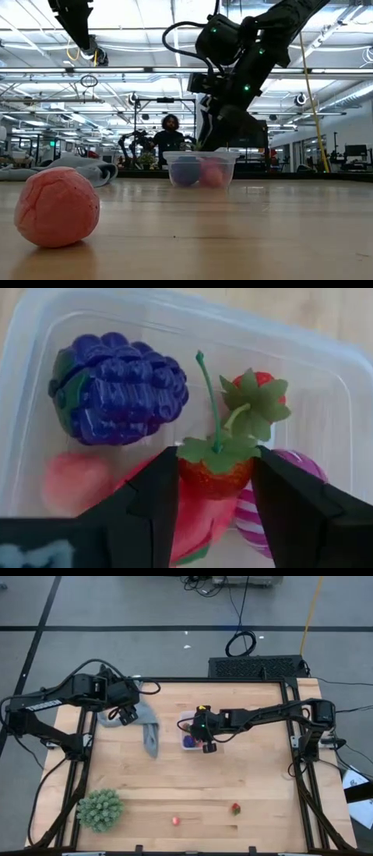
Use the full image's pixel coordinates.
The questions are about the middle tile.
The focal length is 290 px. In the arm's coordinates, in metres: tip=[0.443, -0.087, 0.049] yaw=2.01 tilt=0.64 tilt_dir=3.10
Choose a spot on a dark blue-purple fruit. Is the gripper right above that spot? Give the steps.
Dark blue-purple fruit: pixel (118, 387)
Going straight down, the gripper lands at: (214, 457)
Gap right in the picture ≈ -0.036 m
Gap up in the picture ≈ 0.026 m
Picture right, in the arm's axes = (cos(yaw), sin(yaw)) = (cos(2.01), sin(2.01)) = (-0.425, 0.905)
Picture up, in the arm's axes = (-sin(yaw), cos(yaw)) = (-0.905, -0.425)
Move = gap right × picture right + gap up × picture up = -0.036 × (-0.425, 0.905) + 0.026 × (-0.905, -0.425) = (-0.008, -0.044) m
Goal = tip + move = (0.443, -0.087) + (-0.008, -0.044) = (0.435, -0.131) m
Distance to move = √((-0.008)² + (-0.044)²) = 0.045 m
Lined up (within 0.02 m)? 0.045 ≥ 0.02, so no
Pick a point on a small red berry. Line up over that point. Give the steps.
Small red berry: pixel (210, 477)
Going straight down, the gripper lands at: (214, 457)
Gap right in the picture ≈ -0.007 m
Gap up in the picture ≈ -0.006 m
Picture right, in the arm's axes = (cos(yaw), sin(yaw)) = (cos(2.01), sin(2.01)) = (-0.425, 0.905)
Picture up, in the arm's axes = (-sin(yaw), cos(yaw)) = (-0.905, -0.425)
Move = gap right × picture right + gap up × picture up = -0.007 × (-0.425, 0.905) + (-0.006) × (-0.905, -0.425) = (0.008, -0.004) m
Goal = tip + move = (0.443, -0.087) + (0.008, -0.004) = (0.451, -0.091) m
Distance to move = √(0.008² + (-0.004)²) = 0.009 m
Lined up to begin with (within 0.02 m)? 0.009 < 0.02, so yes
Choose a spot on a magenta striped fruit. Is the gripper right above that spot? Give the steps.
Magenta striped fruit: pixel (250, 520)
Going straight down, the gripper lands at: (214, 457)
Gap right in the picture ≈ 0.029 m
Gap up in the picture ≈ -0.028 m
Picture right, in the arm's axes = (cos(yaw), sin(yaw)) = (cos(2.01), sin(2.01)) = (-0.425, 0.905)
Picture up, in the arm's axes = (-sin(yaw), cos(yaw)) = (-0.905, -0.425)
Move = gap right × picture right + gap up × picture up = 0.029 × (-0.425, 0.905) + (-0.028) × (-0.905, -0.425) = (0.013, 0.038) m
Goal = tip + move = (0.443, -0.087) + (0.013, 0.038) = (0.456, -0.049) m
Distance to move = √(0.013² + 0.038²) = 0.040 m
Lined up (within 0.02 m)? 0.040 ≥ 0.02, so no
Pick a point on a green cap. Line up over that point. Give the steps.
Green cap: pixel (258, 395)
Going straight down, the gripper lands at: (214, 457)
Gap right in the picture ≈ 0.035 m
Gap up in the picture ≈ 0.033 m
Picture right, in the arm's axes = (cos(yaw), sin(yaw)) = (cos(2.01), sin(2.01)) = (-0.425, 0.905)
Picture up, in the arm's axes = (-sin(yaw), cos(yaw)) = (-0.905, -0.425)
Move = gap right × picture right + gap up × picture up = 0.035 × (-0.425, 0.905) + 0.033 × (-0.905, -0.425) = (-0.045, 0.018) m
Goal = tip + move = (0.443, -0.087) + (-0.045, 0.018) = (0.398, -0.069) m
Distance to move = √((-0.045)² + 0.018²) = 0.048 m
Lined up to begin with (within 0.02 m)? 0.048 ≥ 0.02, so no
